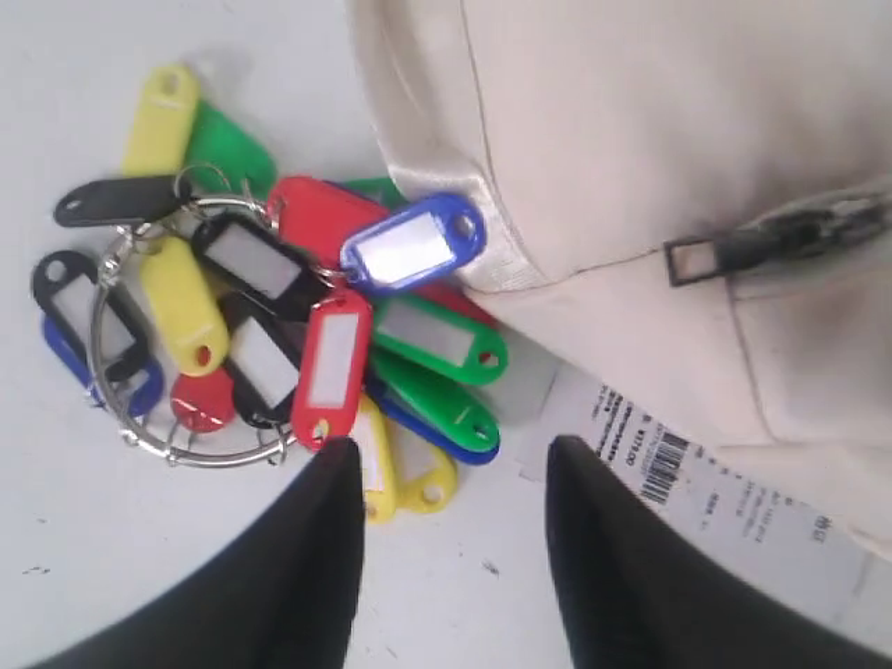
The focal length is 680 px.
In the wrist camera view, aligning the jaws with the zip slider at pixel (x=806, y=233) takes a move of 7.3 cm right and 3.5 cm up.
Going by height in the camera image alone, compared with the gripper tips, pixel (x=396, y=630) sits lower.
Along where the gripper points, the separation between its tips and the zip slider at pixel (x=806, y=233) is 3.9 cm.
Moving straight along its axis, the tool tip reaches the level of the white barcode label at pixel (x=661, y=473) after 8.3 cm.
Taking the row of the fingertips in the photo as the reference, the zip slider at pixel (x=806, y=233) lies above it.
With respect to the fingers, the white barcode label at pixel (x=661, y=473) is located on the right.
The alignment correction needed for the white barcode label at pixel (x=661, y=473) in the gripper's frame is 6.6 cm right and 5.4 cm down.
